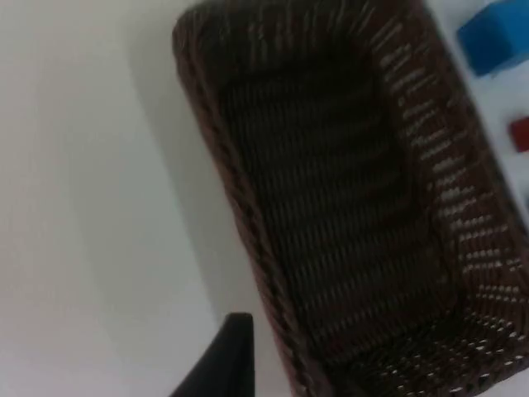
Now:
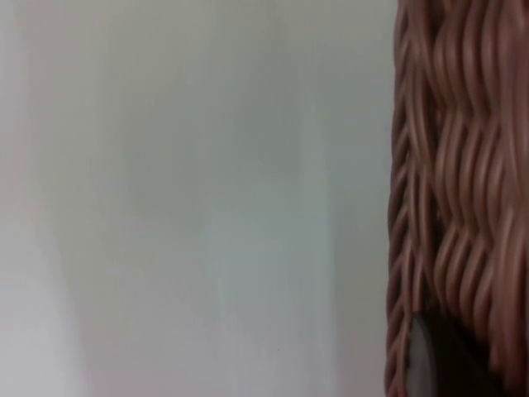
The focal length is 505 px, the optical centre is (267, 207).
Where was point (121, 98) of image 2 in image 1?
[230, 290]
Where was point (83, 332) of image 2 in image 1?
out of view
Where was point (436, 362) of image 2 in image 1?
on the gripper
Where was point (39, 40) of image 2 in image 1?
[189, 272]
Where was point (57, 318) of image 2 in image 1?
out of view
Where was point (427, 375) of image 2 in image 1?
on the gripper
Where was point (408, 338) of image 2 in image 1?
on the gripper
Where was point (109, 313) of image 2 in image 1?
out of view
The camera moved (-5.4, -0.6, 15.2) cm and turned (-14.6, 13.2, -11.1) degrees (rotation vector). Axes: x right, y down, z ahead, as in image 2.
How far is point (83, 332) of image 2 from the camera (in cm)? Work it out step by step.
Same point in image 1: out of view, so can't triangulate
Depth by eye ≈ 18.7 cm
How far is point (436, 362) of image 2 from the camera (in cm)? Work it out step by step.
Same point in image 1: it moves with the camera, so can't triangulate
Depth by eye ≈ 10.9 cm
